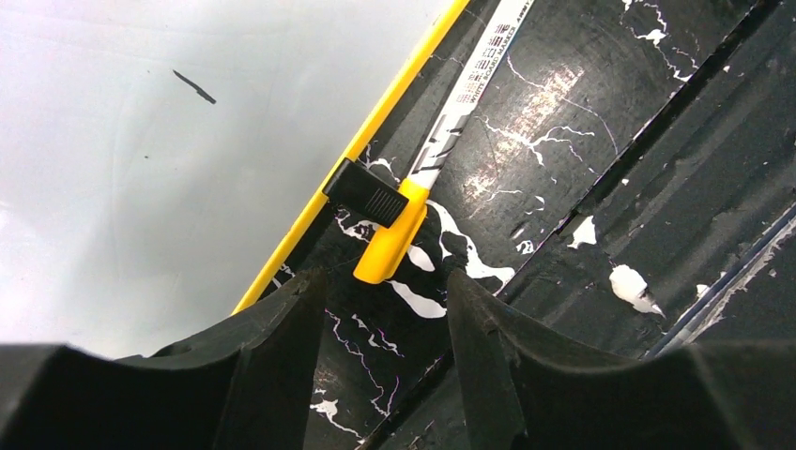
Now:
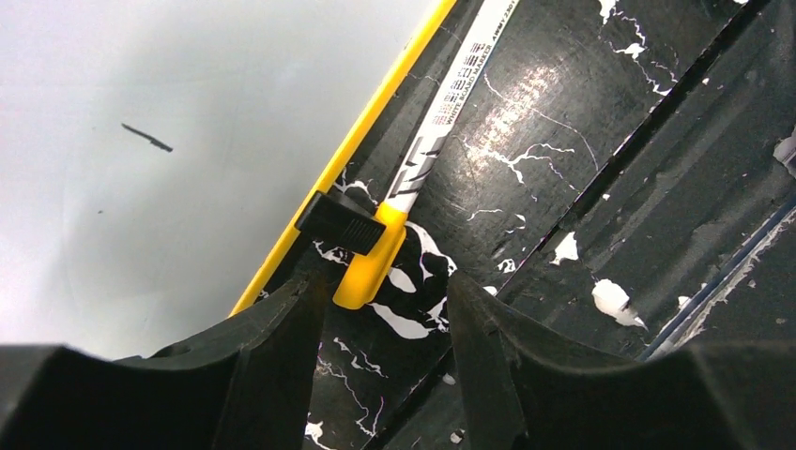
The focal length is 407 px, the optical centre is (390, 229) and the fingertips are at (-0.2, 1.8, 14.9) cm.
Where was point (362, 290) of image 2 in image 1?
[383, 265]
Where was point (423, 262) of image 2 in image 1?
[443, 241]
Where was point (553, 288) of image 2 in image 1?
[570, 272]
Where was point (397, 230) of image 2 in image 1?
[419, 206]
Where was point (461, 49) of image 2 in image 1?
[485, 31]
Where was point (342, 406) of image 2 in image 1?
[357, 384]
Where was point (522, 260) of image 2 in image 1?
[540, 242]
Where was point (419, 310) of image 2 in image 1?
[437, 289]
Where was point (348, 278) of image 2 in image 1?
[370, 253]
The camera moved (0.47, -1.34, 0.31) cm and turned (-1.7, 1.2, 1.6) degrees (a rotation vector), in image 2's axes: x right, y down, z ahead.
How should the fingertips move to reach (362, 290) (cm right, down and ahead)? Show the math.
In image 1: (383, 265)
Lens distortion: small
Corrected for the turn = (383, 265) rotated by (1.7, -1.2, -1.6) degrees = (375, 253)
Parallax in y = 253 - 290 = -37 px
Pixels from centre = 253 - 229 = 24 px
Depth = (focal length * move down - pixels from centre * move ahead) / parallax = (407 * (-1.34) - 24 * 0.31) / (-37) = (-545.38 - 7.44) / (-37) = -552.82 / (-37) = 14.9 cm
Right of the camera = (x - centre x) * depth / focal length = (362 - 390) * 14.9 / 407 = -1.0 cm
Down from the camera = (y - centre y) * depth / focal length = (290 - 229) * 14.9 / 407 = 2.2 cm
From the fingertips = (right, down, depth) - fingertips = (-1.0, 2.2, 14.9) - (-0.2, 1.8, 14.9) = (-0.8, 0.4, 0.0) cm
Between the fingers? yes
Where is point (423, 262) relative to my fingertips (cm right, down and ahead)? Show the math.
In image 1: (443, 241)
Lens distortion: small
Corrected for the turn = (443, 241) rotated by (1.7, -1.2, -1.6) degrees = (434, 228)
Parallax in y = 228 - 262 = -34 px
Pixels from centre = 228 - 229 = -1 px
Depth = (focal length * move down - pixels from centre * move ahead) / parallax = (407 * (-1.34) - (-1) * 0.31) / (-34) = (-545.38 - (-0.31)) / (-34) = -545.07 / (-34) = 16.0 cm
Right of the camera = (x - centre x) * depth / focal length = (423 - 390) * 16.0 / 407 = 1.3 cm
Down from the camera = (y - centre y) * depth / focal length = (262 - 229) * 16.0 / 407 = 1.3 cm
From the fingertips = (right, down, depth) - fingertips = (1.3, 1.3, 16.0) - (-0.2, 1.8, 14.9) = (1.5, -0.5, 1.1) cm
Between the fingers? maybe
